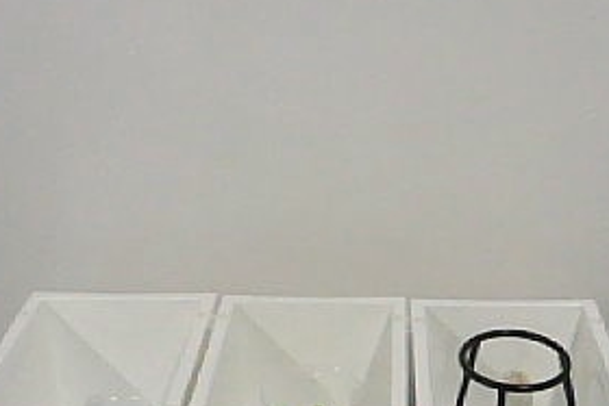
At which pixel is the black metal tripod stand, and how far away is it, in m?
(531, 333), 0.883 m
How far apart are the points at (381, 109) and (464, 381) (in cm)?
23.8
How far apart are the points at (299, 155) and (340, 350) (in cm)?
16.9
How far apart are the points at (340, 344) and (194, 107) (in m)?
0.231
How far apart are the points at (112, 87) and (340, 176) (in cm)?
20.2
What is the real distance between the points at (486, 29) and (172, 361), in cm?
38.0
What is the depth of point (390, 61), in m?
0.875
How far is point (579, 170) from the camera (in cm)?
90.4
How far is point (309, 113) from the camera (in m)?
0.894
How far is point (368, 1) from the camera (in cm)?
85.4
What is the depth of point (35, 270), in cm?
95.2
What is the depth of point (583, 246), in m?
0.935
